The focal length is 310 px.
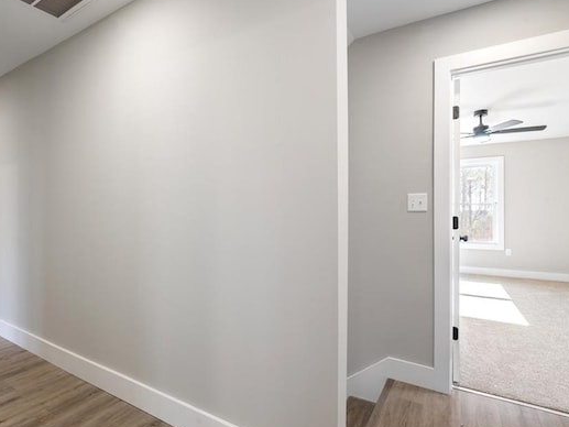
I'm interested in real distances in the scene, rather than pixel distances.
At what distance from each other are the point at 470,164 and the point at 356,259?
203 inches

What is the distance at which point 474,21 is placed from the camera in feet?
6.50

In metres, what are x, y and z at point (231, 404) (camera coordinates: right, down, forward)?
(-0.28, 0.99, 1.58)

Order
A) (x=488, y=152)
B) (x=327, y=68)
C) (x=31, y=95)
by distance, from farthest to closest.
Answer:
(x=488, y=152) → (x=31, y=95) → (x=327, y=68)

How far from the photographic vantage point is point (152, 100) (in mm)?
1877

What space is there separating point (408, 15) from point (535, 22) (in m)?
0.70

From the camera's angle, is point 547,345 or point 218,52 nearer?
point 218,52

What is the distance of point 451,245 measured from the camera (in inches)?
81.8

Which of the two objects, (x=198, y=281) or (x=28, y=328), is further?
(x=28, y=328)

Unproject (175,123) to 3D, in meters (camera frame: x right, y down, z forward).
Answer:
(-0.63, -0.52, 1.77)

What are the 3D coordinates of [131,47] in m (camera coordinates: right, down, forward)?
(-0.99, -1.07, 1.98)

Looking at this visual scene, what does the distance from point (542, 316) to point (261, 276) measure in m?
4.02

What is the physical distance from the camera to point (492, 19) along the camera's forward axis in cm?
193

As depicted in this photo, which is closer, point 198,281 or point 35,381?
point 198,281

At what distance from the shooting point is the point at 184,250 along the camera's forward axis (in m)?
1.74

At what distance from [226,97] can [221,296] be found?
41.0 inches

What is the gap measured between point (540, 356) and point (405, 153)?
86.8 inches

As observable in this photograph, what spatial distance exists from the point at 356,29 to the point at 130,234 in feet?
6.92

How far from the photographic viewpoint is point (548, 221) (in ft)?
18.4

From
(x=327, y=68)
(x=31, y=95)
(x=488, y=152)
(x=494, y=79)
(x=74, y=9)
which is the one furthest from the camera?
(x=488, y=152)

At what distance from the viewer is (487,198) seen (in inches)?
242

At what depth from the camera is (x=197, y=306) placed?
66.7 inches

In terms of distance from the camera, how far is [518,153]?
5.81m
